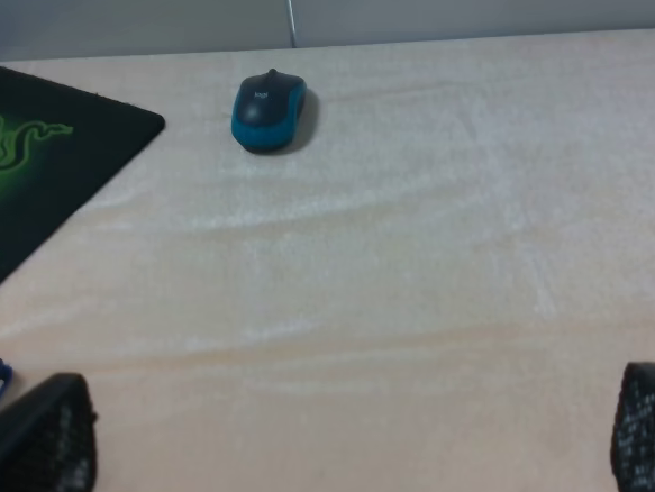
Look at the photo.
farther from camera (the point at (340, 308) vs the point at (355, 443)) = point at (340, 308)
camera depth of the point at (640, 233) (mm) = 471
depth to the point at (361, 147) (mm) = 560
